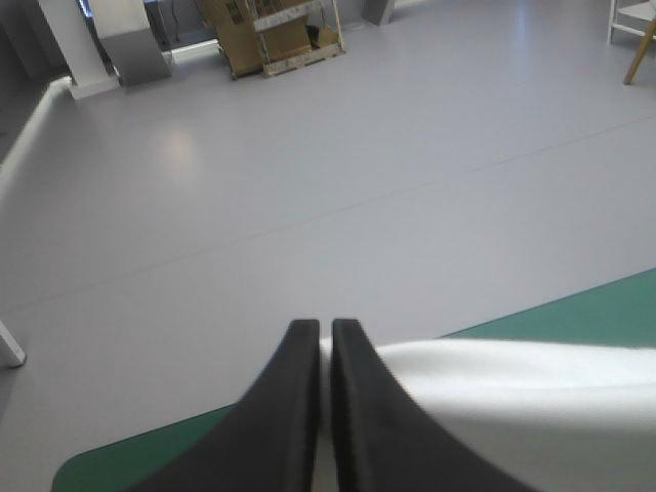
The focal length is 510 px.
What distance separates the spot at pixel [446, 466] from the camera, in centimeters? 6.3cm.
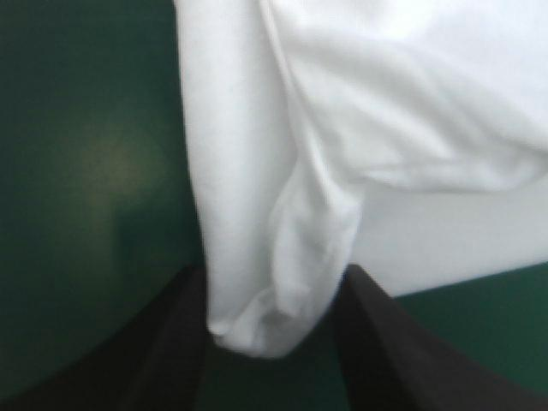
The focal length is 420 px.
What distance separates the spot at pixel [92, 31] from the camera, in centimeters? 10.8cm.
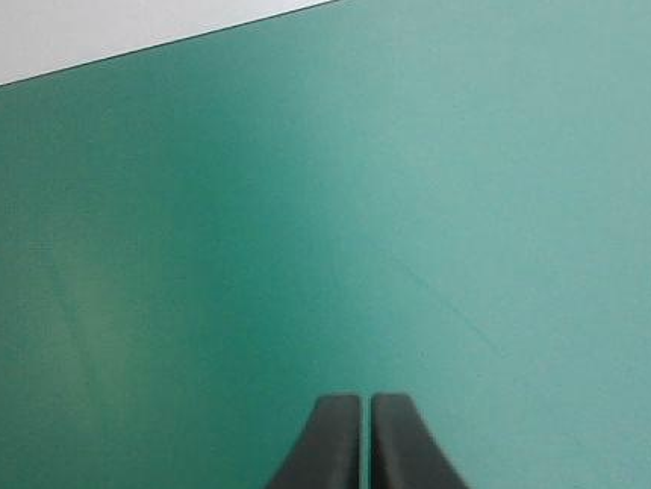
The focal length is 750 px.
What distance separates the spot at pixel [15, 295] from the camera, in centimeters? 51.4cm.
